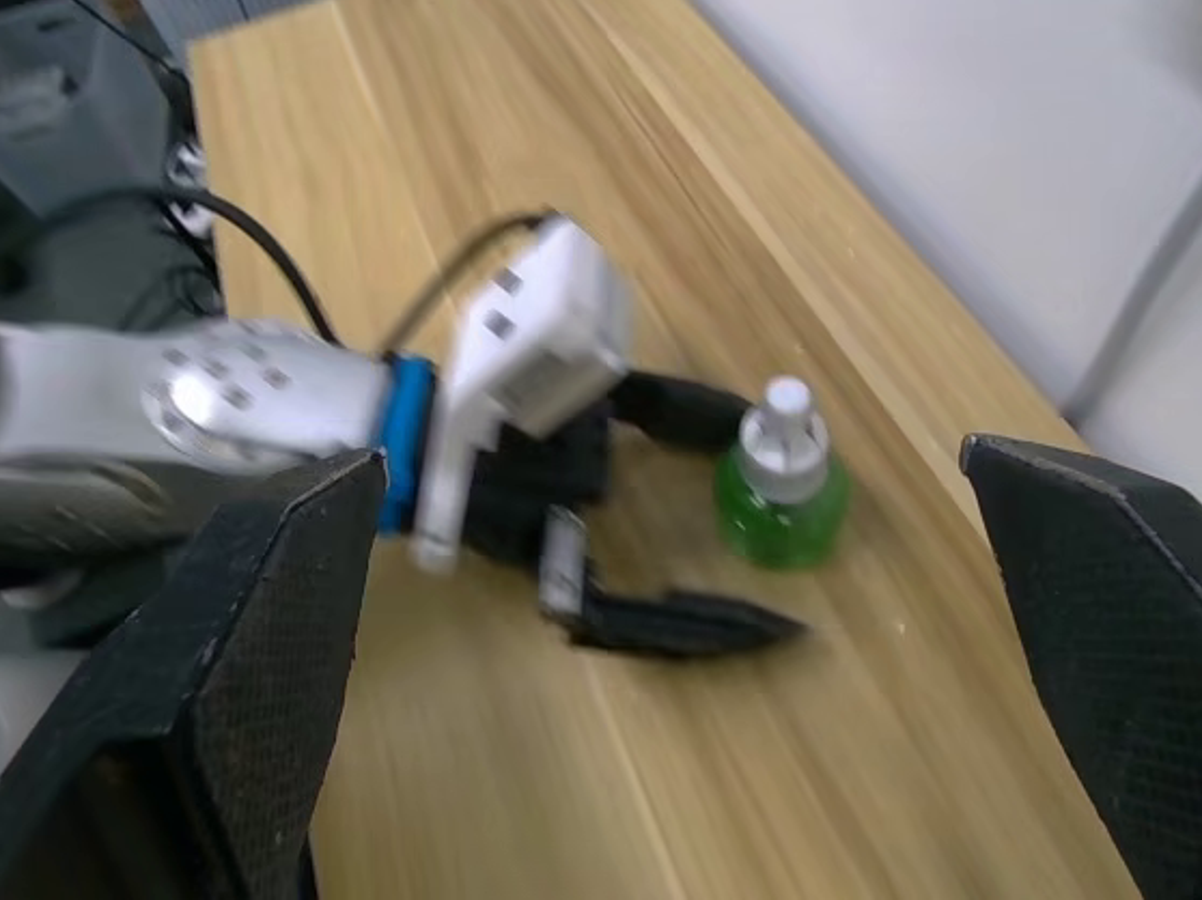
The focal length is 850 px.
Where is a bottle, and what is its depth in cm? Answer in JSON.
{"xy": [783, 489], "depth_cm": 28.5}
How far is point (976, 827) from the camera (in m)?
0.256
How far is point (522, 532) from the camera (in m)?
0.284
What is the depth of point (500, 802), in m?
0.279
